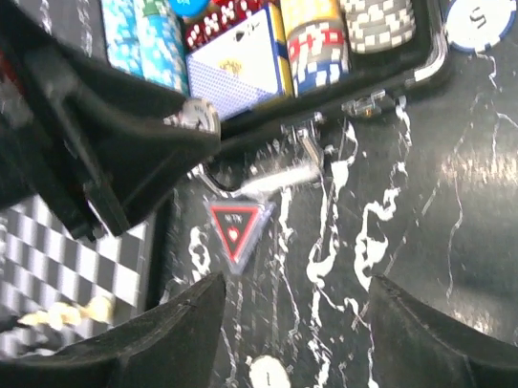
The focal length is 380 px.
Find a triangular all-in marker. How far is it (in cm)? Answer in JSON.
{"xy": [239, 221], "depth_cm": 31.6}
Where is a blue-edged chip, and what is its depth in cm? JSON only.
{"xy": [477, 23], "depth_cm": 22.3}
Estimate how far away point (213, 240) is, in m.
0.345
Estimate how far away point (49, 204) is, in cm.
16.7
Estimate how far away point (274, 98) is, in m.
0.263
